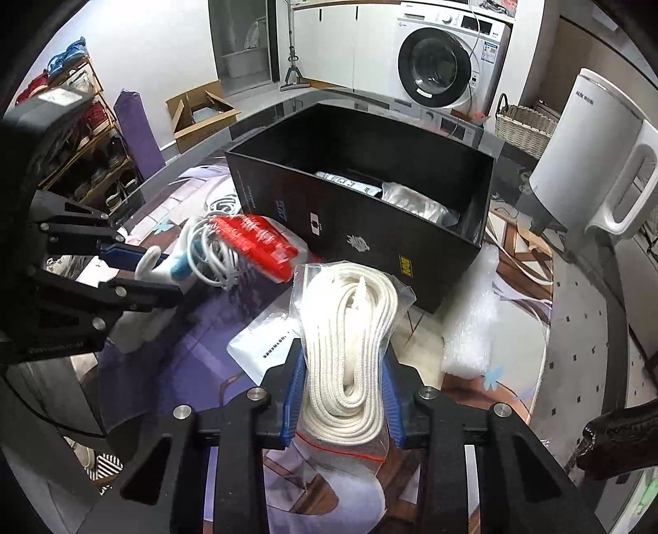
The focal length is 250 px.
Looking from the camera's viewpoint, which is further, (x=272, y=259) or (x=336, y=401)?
(x=272, y=259)

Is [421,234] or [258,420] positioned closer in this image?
[258,420]

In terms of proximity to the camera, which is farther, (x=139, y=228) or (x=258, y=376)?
(x=139, y=228)

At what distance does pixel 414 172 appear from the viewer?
20.8 cm

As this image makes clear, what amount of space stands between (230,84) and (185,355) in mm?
2466

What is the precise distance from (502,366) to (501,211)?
17.8 cm

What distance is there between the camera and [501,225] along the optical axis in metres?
0.219

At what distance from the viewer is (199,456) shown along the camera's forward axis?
0.055 meters

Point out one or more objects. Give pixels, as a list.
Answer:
- bagged rope coil (349, 341)

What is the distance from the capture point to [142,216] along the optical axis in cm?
22.1

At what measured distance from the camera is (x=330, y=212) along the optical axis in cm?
14.2

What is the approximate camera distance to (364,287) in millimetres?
120

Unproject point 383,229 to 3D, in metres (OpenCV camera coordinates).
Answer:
(0.023, -0.029, 0.130)

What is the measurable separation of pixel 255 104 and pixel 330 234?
80.12 inches

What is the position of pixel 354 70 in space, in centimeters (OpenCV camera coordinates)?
(9.9, -153.7, 132.2)

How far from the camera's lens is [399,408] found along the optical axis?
0.237 feet

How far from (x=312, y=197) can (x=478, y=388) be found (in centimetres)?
16.1

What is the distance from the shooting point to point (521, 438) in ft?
0.161
